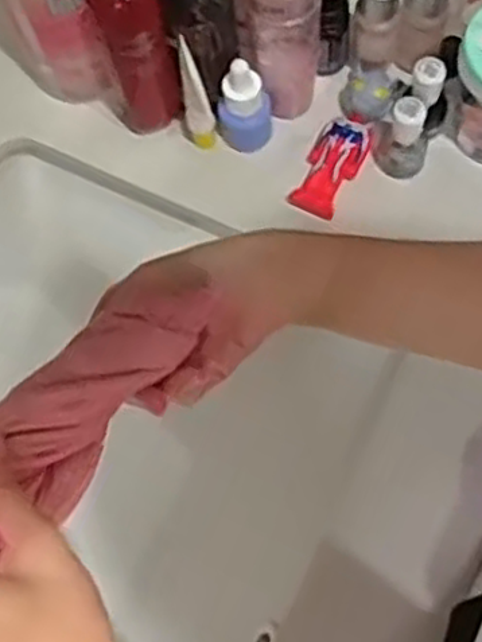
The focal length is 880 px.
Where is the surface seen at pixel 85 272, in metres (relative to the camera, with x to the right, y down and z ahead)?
(-0.119, -0.038, 0.674)

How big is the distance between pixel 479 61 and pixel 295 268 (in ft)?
0.542

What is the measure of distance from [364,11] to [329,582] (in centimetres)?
33.0

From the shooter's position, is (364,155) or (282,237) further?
(364,155)

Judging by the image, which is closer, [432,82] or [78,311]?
[432,82]

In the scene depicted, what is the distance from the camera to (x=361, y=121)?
22.19 inches

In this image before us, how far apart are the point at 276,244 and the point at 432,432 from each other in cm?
23.4

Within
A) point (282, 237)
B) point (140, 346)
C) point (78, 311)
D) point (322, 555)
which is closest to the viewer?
point (140, 346)

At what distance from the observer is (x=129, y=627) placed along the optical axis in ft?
1.907

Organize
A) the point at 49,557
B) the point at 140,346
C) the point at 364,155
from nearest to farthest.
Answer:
the point at 49,557
the point at 140,346
the point at 364,155

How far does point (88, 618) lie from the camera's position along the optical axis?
0.344 metres

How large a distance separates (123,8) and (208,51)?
6.8 centimetres

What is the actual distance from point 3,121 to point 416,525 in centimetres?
38.8

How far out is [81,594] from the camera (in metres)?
0.346

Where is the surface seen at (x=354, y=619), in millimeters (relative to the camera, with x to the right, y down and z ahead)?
(60, 155, 480)

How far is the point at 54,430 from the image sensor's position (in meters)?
0.370

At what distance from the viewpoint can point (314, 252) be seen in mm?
422

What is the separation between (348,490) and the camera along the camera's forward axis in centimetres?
60.9

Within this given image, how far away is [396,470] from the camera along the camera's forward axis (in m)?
0.604

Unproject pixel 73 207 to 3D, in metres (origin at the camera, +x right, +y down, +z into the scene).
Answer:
(-0.123, -0.083, 0.641)

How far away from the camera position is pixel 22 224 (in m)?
0.639

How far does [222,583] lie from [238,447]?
3.40 inches

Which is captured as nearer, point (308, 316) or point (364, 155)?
point (308, 316)
